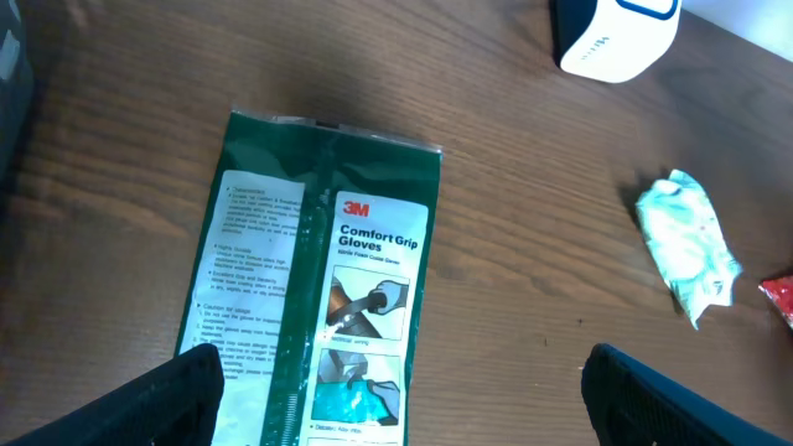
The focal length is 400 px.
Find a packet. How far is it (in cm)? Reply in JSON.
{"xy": [306, 295], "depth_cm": 23.1}
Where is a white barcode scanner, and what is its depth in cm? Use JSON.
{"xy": [615, 32], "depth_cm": 33.0}
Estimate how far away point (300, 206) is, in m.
0.240
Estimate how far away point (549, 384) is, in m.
0.299
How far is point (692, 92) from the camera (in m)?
0.438
